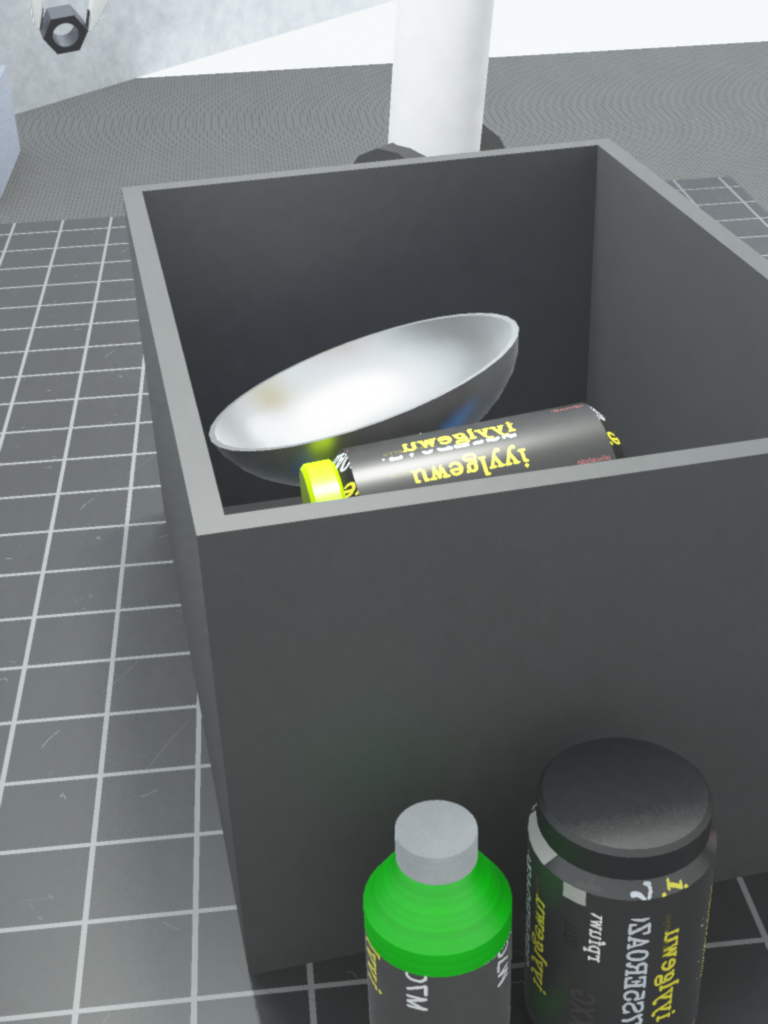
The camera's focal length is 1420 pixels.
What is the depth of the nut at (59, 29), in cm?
135.7
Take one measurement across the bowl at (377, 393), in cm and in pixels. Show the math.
True size ≈ 15.4 cm
Endpoints: (220, 450), (518, 344)
Apparent size = sqrt((518 - 220)^2 + (450 - 344)^2) = 316 px
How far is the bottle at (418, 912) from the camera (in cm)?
52.2
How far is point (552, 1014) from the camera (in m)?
0.551
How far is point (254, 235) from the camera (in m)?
0.846
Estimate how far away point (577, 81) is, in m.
4.697
